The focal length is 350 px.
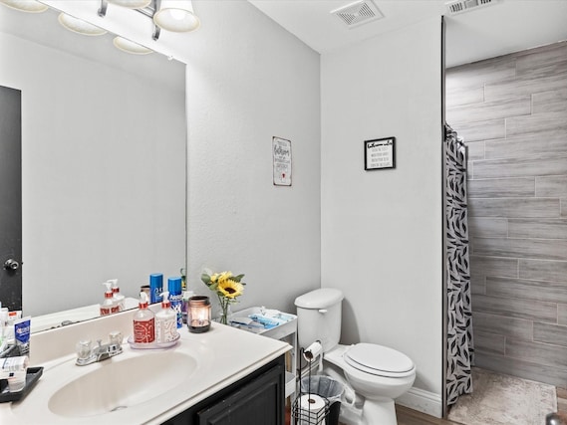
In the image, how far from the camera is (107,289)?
1384mm

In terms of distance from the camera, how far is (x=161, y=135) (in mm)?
1613

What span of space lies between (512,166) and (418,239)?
45.1 inches

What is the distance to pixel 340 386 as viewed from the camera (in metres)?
2.14

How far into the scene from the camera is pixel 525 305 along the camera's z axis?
2.81 metres

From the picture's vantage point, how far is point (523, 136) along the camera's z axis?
2.80 metres

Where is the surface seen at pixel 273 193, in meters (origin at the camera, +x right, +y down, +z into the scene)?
(-0.07, -0.12, 2.31)

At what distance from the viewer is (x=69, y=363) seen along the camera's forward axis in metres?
1.17

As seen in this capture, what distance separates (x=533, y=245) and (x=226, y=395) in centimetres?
271

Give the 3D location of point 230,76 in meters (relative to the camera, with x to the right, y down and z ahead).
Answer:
(-0.30, -0.78, 1.99)

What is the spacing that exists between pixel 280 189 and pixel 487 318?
81.5 inches

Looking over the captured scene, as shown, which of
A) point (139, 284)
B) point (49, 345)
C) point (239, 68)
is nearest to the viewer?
point (49, 345)

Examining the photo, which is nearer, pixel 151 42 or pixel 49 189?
pixel 49 189

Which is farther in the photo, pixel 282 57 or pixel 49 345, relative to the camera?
pixel 282 57

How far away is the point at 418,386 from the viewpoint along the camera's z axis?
2374mm

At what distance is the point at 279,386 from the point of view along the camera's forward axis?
130 cm

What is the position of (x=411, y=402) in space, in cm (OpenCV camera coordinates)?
(85, 127, 237)

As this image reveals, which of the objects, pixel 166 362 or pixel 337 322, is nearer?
pixel 166 362

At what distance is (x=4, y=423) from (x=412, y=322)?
2.23m

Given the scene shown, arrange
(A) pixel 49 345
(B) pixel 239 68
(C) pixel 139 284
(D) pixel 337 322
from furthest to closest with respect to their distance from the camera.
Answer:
(D) pixel 337 322 → (B) pixel 239 68 → (C) pixel 139 284 → (A) pixel 49 345

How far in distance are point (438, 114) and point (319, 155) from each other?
0.89m

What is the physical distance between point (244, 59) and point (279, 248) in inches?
47.5

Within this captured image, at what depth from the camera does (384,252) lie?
2534 millimetres
